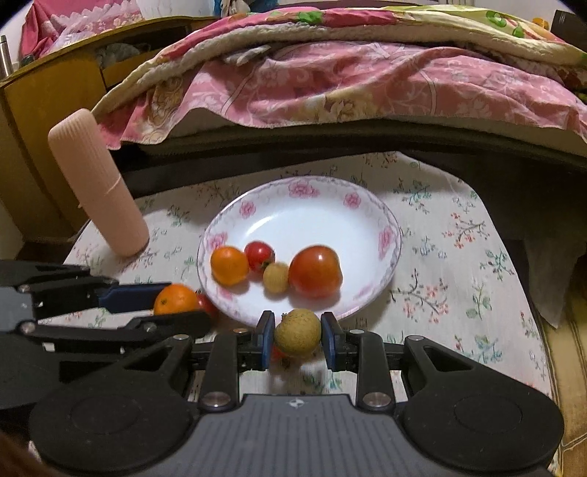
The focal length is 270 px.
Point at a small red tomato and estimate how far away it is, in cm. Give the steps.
Location: (259, 254)
Opposite edges: (247, 260), (270, 247)
Span in the image = √((270 - 247)² + (260 - 247)²) = 26 px
True span ≈ 2.4 cm
Distance = focal length × true span / span in the image = 270 × 2.4 / 26 = 24.9 cm
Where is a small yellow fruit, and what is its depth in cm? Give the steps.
Location: (276, 277)
Opposite edges: (275, 262), (275, 295)
Span in the image = 295 - 262 = 33 px
True span ≈ 2.8 cm
Distance = focal length × true span / span in the image = 270 × 2.8 / 33 = 22.9 cm
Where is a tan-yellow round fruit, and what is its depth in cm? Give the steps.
Location: (298, 332)
Opposite edges: (297, 309), (297, 359)
Span in the image = 359 - 309 = 50 px
True span ≈ 2.7 cm
Distance = focal length × true span / span in the image = 270 × 2.7 / 50 = 14.6 cm
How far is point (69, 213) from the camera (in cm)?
57.1
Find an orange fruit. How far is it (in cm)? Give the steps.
Location: (229, 265)
Opposite edges: (225, 245), (233, 286)
Span in the image = √((233 - 225)² + (286 - 245)²) = 42 px
True span ≈ 3.6 cm
Distance = focal length × true span / span in the image = 270 × 3.6 / 42 = 23.1 cm
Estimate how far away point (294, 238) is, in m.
0.280
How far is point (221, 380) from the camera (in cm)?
6.3
